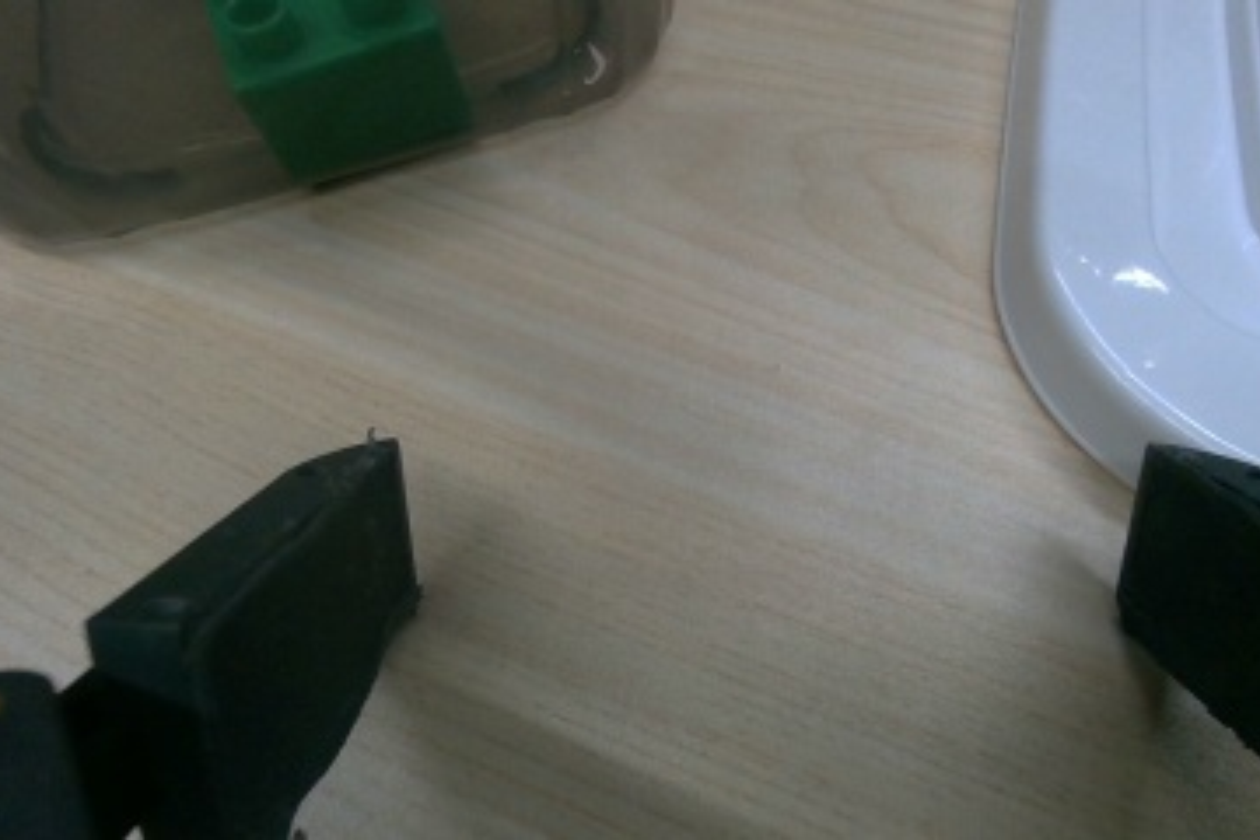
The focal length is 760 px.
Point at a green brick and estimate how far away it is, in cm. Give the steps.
Position in the image: (341, 78)
Edges: (241, 100), (441, 38)
Apparent span = √((441 - 241)² + (100 - 38)²) = 209 px
True span ≈ 3.1 cm
Depth = focal length · true span / apparent span = 760 · 3.1 / 209 = 11.3 cm
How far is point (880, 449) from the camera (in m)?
0.107
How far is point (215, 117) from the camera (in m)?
0.135
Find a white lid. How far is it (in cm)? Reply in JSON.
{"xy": [1233, 211], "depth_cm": 11.5}
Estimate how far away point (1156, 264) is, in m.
0.106
